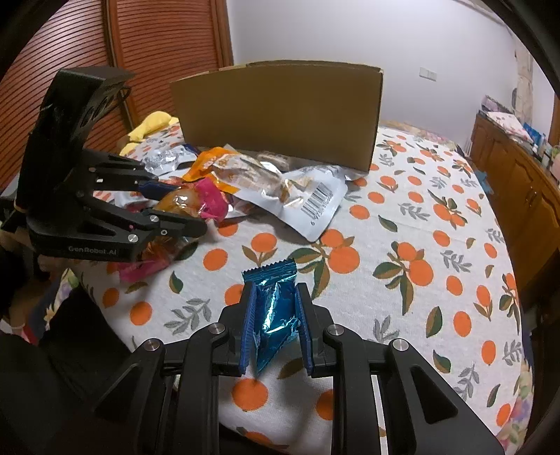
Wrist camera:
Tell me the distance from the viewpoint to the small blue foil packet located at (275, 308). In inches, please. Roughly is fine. I'd say 4 in.
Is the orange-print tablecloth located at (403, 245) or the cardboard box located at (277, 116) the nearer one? The orange-print tablecloth is in front.
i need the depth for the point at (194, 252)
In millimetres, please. 170 mm from the camera.
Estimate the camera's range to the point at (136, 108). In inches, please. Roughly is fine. I'd estimate 26 in.
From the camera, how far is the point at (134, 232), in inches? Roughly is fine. Looks like 4 in.
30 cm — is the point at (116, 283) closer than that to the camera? Yes
